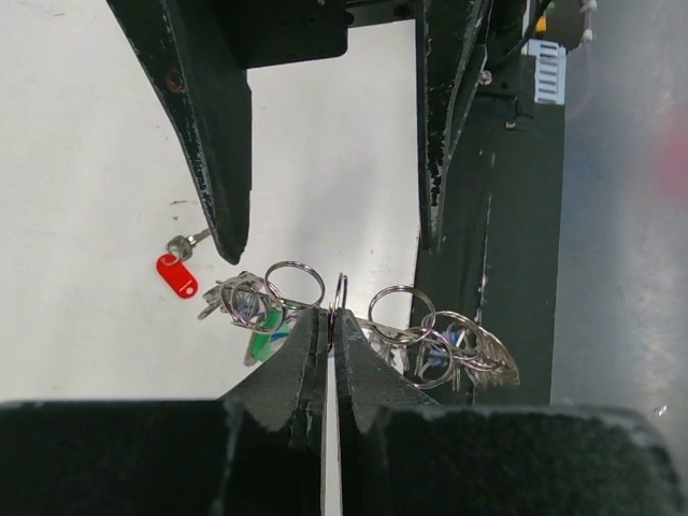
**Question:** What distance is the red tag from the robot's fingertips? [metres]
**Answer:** From the fingertips, the distance to the red tag comes to 0.315 metres.

